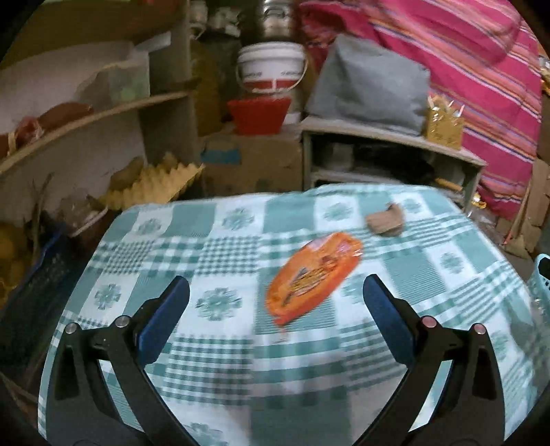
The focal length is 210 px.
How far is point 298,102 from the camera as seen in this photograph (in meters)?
0.832

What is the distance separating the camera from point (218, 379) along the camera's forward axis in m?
0.139

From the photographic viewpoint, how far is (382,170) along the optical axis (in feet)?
2.721

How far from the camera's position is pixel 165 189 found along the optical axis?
0.547 meters

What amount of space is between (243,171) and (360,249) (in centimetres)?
52.0

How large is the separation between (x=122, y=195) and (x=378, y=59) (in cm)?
99.1

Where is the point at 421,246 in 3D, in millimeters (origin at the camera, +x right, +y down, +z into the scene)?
(218, 42, 261)

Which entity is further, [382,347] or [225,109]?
[225,109]

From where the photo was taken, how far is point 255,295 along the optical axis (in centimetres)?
21.7

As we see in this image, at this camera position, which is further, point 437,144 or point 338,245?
point 437,144

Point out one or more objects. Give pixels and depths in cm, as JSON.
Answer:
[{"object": "crumpled brown paper scrap", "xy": [385, 220], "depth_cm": 27.6}, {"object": "orange snack wrapper", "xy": [313, 277], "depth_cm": 22.7}, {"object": "green checked tablecloth", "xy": [220, 241], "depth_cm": 29.2}]

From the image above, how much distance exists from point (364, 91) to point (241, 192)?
1.965ft

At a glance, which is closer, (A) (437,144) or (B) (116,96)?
(B) (116,96)

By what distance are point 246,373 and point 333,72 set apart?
930 mm

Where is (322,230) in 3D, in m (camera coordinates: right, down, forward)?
(0.070, 0.018, 0.304)

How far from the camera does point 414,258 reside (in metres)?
0.244

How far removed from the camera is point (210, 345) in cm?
16.7

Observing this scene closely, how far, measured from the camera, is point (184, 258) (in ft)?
0.863
